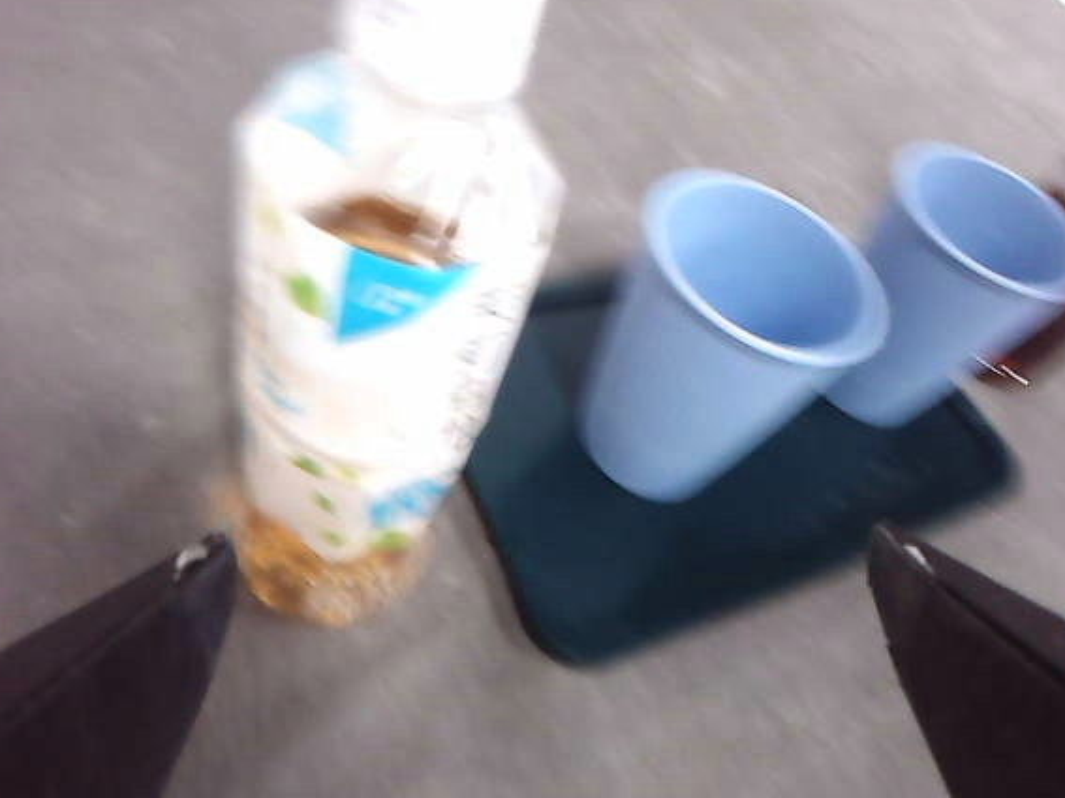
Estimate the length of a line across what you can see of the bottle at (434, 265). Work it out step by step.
True span ≈ 6.2 cm
Opposite edges: (239, 265), (541, 265)
Span in pixels = 541 − 239 = 302 px
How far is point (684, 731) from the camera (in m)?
0.29
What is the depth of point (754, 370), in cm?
26.2
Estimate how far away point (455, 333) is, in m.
0.17
